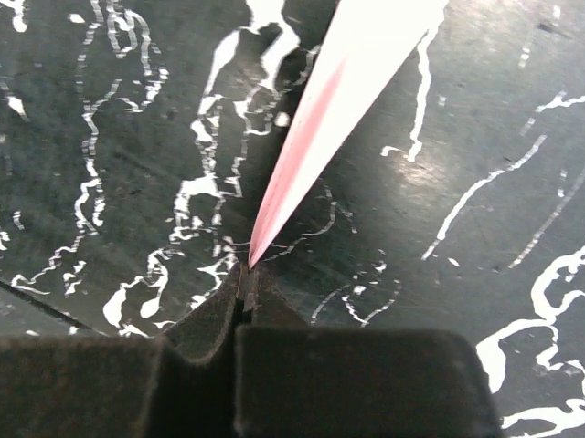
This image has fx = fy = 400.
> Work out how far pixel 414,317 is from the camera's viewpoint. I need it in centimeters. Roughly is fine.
16 centimeters
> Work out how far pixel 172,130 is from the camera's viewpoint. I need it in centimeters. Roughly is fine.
14 centimeters
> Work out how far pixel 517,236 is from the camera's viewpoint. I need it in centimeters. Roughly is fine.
14 centimeters
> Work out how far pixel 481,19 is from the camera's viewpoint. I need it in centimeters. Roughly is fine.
11 centimeters
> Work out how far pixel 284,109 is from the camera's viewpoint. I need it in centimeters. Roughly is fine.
13 centimeters
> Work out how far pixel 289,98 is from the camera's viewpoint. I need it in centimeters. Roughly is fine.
12 centimeters
